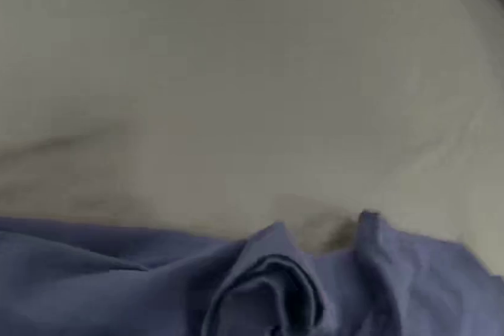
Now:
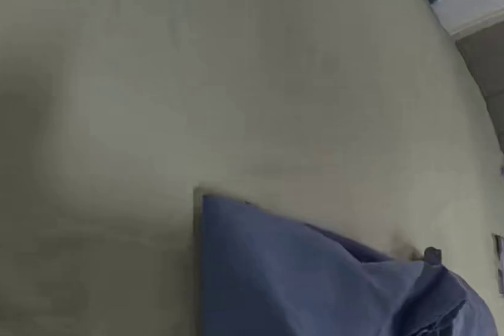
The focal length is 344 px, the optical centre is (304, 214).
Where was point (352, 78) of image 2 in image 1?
[219, 5]
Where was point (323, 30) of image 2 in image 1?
out of view
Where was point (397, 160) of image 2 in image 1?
[315, 96]
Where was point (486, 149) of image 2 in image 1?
out of view
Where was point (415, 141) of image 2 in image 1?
[366, 68]
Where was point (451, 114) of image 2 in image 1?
[451, 34]
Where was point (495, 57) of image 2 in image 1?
out of view
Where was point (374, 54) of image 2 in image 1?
out of view
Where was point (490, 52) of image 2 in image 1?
out of view
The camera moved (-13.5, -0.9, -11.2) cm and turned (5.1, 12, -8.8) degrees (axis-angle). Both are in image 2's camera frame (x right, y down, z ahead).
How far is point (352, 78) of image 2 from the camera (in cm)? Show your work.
Match in image 1: (219, 5)
Lens distortion: too large to triangulate
Estimated depth ≈ 33.1 cm
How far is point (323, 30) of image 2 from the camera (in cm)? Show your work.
Match in image 1: out of view, so can't triangulate
Estimated depth ≈ 31.3 cm
